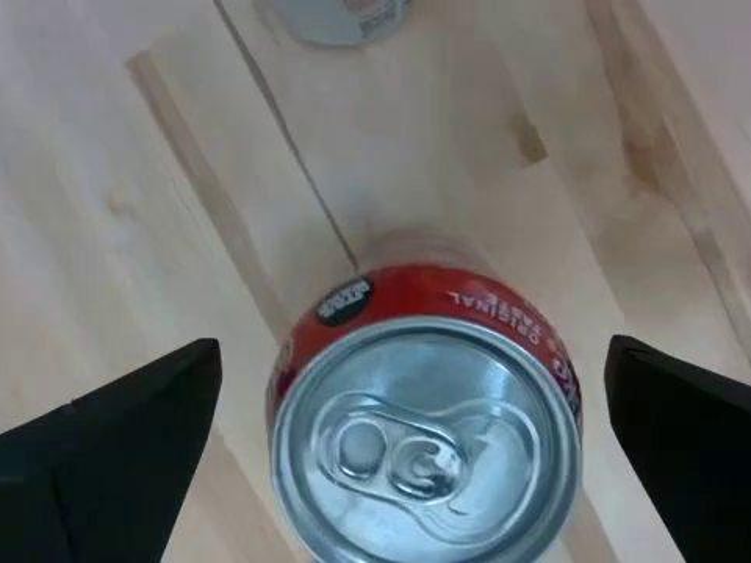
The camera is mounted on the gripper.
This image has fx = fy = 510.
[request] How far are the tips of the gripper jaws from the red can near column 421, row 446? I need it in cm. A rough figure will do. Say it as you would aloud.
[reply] two centimetres
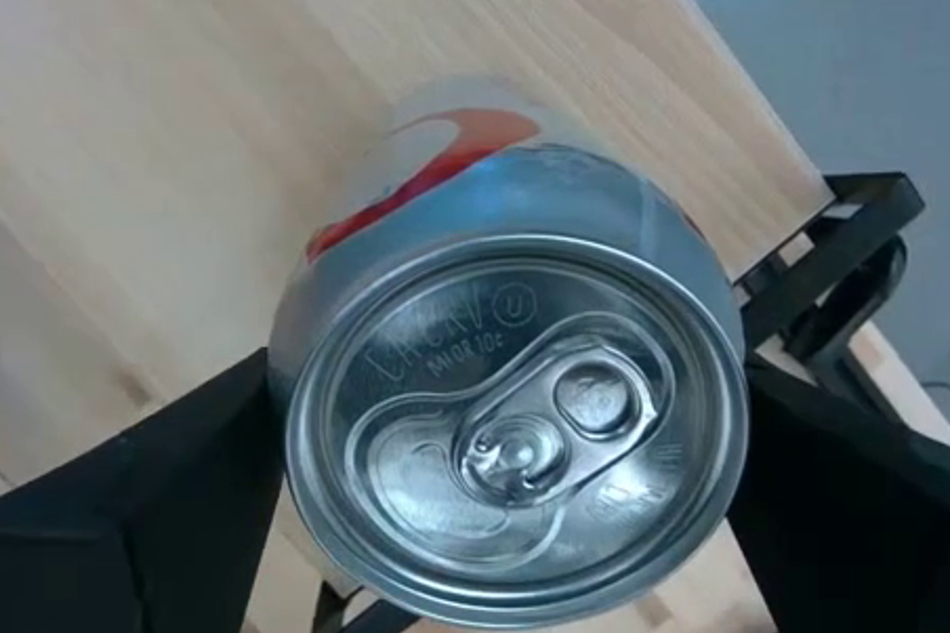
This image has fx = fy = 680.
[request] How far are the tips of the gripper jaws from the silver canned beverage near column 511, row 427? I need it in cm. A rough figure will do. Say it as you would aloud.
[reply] three centimetres
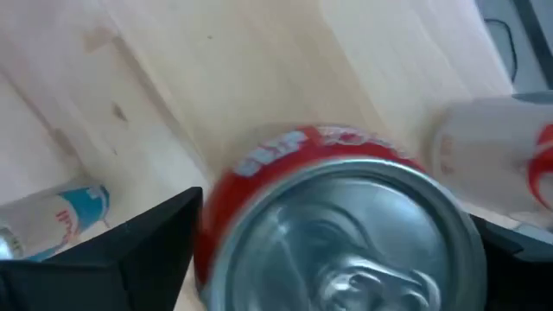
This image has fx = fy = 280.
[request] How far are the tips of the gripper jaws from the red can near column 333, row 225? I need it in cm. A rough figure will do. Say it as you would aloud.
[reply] four centimetres
